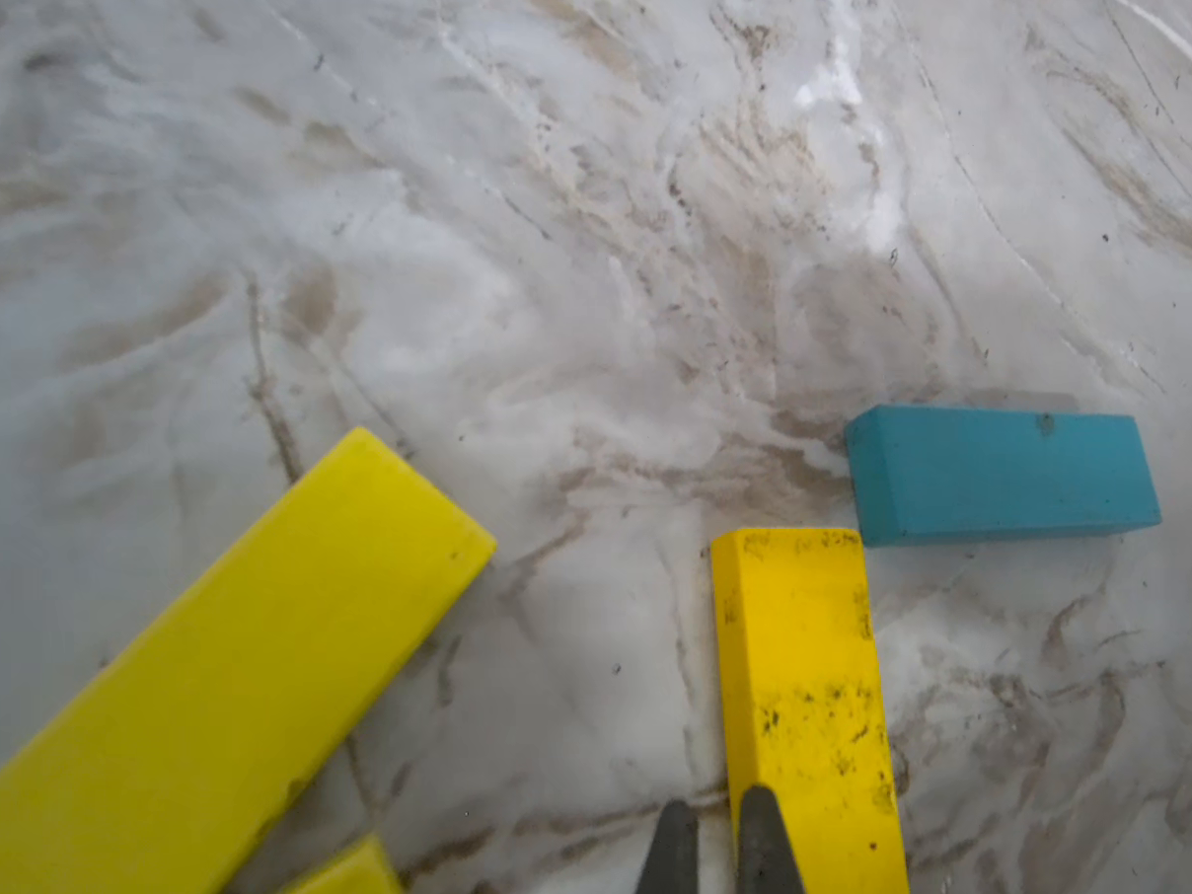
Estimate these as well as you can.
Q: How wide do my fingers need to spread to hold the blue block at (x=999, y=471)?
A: Approximately 3.0 centimeters.
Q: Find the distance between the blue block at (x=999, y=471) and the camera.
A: The depth is 16.1 centimeters.
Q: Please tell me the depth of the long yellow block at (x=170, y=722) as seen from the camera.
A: The camera is 9.1 centimeters from the long yellow block at (x=170, y=722).
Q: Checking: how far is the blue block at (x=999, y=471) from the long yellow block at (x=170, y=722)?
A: About 16.4 centimeters, straight-line.
